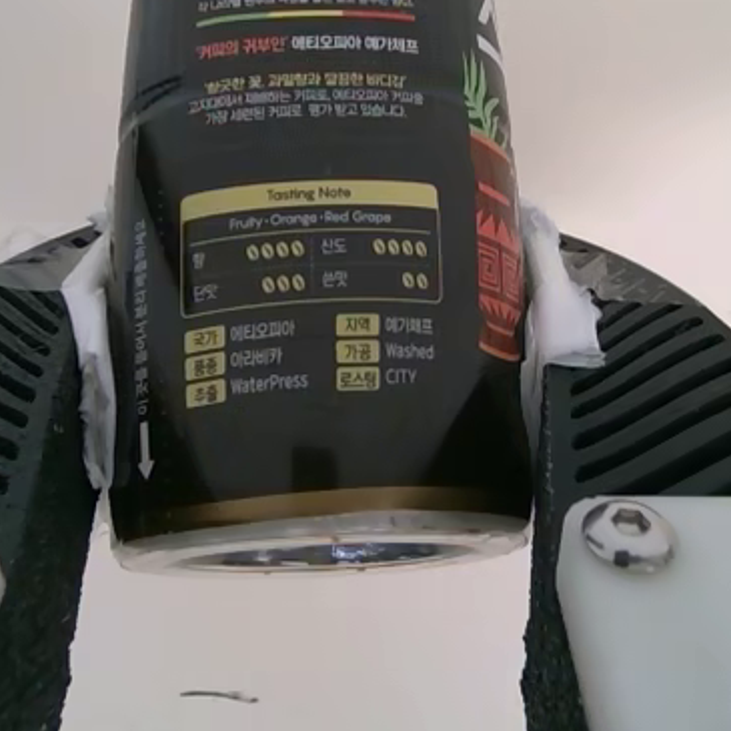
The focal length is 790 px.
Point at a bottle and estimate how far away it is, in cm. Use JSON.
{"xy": [319, 295], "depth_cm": 9.2}
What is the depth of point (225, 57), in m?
0.100
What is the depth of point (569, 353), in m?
0.090
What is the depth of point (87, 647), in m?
0.232
